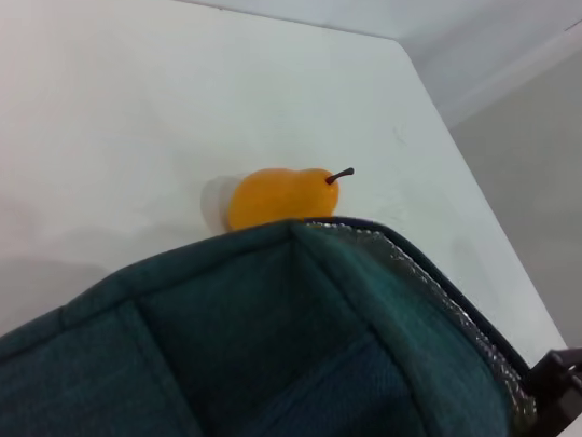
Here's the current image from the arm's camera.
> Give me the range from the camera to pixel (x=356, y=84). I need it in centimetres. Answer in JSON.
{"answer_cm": 72.1}
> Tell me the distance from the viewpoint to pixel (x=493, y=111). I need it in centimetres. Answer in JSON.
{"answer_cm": 149.3}
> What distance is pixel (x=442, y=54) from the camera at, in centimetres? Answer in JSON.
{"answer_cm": 100.8}
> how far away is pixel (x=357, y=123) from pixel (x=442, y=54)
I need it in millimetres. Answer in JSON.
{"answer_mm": 397}
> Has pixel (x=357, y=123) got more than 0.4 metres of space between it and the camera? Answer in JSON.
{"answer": true}
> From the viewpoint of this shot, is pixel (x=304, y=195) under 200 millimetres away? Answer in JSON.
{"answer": false}
